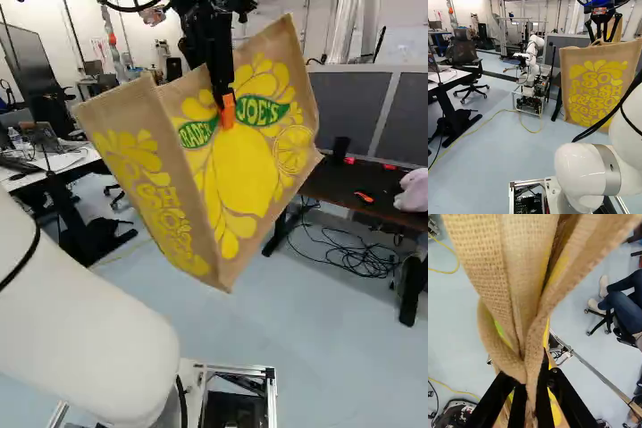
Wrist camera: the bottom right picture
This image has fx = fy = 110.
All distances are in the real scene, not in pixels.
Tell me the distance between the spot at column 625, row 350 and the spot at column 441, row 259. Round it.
292 cm.
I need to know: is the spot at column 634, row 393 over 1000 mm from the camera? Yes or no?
Yes.
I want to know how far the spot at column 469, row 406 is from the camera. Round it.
132 cm.
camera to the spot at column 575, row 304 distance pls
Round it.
144 cm.
